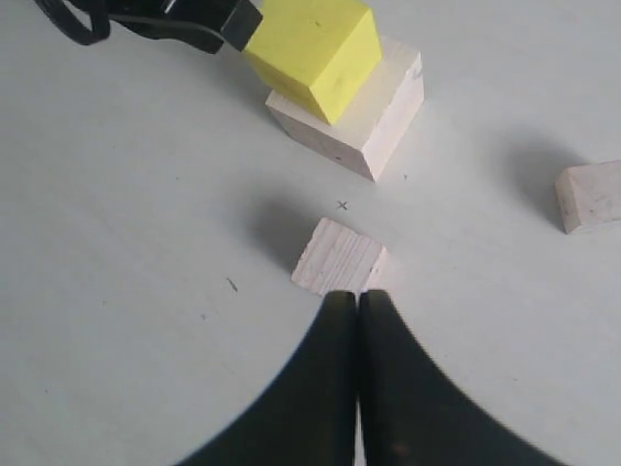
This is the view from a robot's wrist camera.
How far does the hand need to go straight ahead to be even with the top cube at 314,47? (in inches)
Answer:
8.4 inches more.
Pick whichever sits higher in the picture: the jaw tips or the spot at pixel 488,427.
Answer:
The jaw tips are higher in the picture.
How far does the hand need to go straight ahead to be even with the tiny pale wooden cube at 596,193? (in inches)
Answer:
9.2 inches more.
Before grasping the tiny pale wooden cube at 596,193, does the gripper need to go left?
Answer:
Nope
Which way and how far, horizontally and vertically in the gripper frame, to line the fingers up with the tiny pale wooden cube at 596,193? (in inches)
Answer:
It's 6.4 inches right and 2.4 inches down in the gripper's frame.
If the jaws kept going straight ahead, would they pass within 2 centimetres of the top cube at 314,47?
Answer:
Nope
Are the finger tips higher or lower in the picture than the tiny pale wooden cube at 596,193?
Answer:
In the picture, the finger tips appear lower than the tiny pale wooden cube at 596,193.
